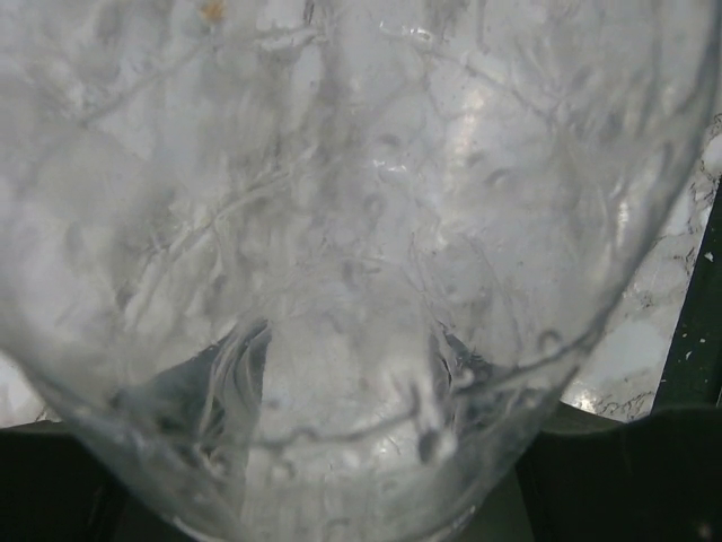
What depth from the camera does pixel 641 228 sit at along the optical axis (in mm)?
273

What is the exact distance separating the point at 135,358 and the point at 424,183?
26.1 centimetres

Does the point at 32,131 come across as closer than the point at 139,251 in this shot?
No

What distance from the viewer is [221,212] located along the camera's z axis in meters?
0.350

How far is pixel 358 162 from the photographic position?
32.7 cm

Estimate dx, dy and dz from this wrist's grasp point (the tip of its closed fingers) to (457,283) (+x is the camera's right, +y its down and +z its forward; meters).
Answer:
(0.069, -0.014, 0.149)

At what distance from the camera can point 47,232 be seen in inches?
15.11

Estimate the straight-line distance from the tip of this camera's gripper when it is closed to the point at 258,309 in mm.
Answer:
195

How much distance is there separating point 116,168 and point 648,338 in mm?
424

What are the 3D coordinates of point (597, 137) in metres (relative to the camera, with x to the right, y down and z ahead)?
(0.153, -0.091, 0.287)

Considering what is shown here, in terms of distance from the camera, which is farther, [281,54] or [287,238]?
[281,54]

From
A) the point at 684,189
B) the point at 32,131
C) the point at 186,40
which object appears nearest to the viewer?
the point at 684,189

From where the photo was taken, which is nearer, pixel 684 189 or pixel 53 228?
pixel 684 189

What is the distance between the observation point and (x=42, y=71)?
1.373 feet

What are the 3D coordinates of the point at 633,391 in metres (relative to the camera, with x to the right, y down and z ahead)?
(0.163, 0.069, 0.265)

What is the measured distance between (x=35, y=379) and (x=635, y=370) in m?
0.455

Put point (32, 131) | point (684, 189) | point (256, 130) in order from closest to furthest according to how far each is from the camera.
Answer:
point (684, 189), point (256, 130), point (32, 131)

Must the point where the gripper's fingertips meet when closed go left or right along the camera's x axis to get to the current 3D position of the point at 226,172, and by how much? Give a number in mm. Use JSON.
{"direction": "left", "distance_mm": 104}

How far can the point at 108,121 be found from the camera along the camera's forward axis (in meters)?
0.391

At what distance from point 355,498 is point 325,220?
304 mm

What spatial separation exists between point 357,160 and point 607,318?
7.87 inches

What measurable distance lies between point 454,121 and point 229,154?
17.8 centimetres

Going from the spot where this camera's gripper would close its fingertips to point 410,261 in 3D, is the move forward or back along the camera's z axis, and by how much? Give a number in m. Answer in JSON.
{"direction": "forward", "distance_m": 0.159}

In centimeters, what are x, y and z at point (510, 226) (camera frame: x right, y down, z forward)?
(9.8, -3.3, 29.4)

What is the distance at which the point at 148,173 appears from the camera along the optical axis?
372 millimetres

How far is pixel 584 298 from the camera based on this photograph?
27.6cm

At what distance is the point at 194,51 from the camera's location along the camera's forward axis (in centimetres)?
37.6
